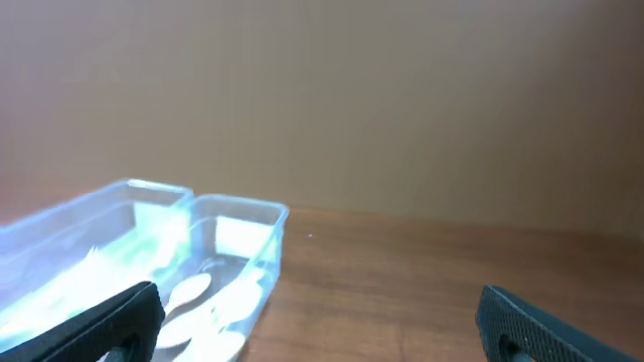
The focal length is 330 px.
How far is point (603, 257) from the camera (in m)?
0.54
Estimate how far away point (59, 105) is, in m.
0.63
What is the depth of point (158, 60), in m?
0.58
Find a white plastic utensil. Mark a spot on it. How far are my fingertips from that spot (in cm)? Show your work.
Where the fingertips would meet: at (318, 299), depth: about 9.5 cm
White plastic utensil: at (191, 288), depth: about 40.6 cm
Ahead = object depth - fingertip depth = 40.6 - 9.5 = 31.1 cm
Right of the fingertips: about -15.9 cm
Down from the fingertips: about 10.1 cm
Straight-line distance = sqrt(ahead^2 + right^2 + down^2) = sqrt(31.1^2 + (-15.9)^2 + 10.1^2) = 36.4 cm
